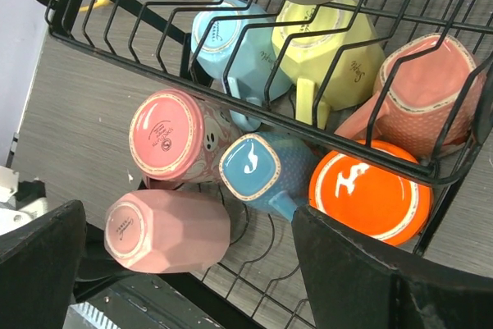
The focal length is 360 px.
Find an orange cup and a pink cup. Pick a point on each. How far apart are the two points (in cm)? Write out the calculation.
Orange cup: pixel (369, 198), depth ≈ 25.6 cm
Pink cup: pixel (166, 226), depth ≈ 32.0 cm
Gap in the image plane ≈ 15.5 cm
Depth gap = 32.0 - 25.6 = 6.4 cm
Straight-line distance = sqrt(gap in the image plane^2 + depth gap^2) = sqrt(15.5^2 + 6.4^2) = 16.8 cm
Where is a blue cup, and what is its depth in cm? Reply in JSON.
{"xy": [253, 62], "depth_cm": 31.8}
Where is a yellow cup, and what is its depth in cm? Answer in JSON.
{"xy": [311, 50], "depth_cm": 26.5}
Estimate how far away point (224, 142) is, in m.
0.340
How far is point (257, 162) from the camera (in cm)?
28.5
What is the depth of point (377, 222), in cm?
25.0
